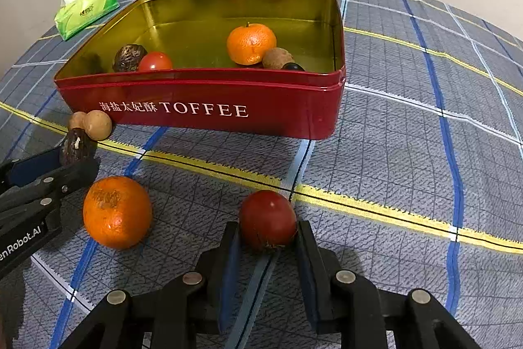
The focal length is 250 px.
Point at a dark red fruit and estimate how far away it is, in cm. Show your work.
Position in the image: (267, 221)
Opposite edges: (261, 190), (273, 247)
Span in pixels = sqrt((273 - 261)**2 + (247 - 190)**2) = 58 px
True span ~ 2.7 cm
Distance from the camera = focal length * true span / span in pixels = 250 * 2.7 / 58 = 11.6 cm
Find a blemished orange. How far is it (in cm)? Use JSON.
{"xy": [116, 212], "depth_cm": 10.8}
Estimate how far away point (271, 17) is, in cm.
25.9
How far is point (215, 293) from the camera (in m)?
0.072
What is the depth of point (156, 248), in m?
0.126
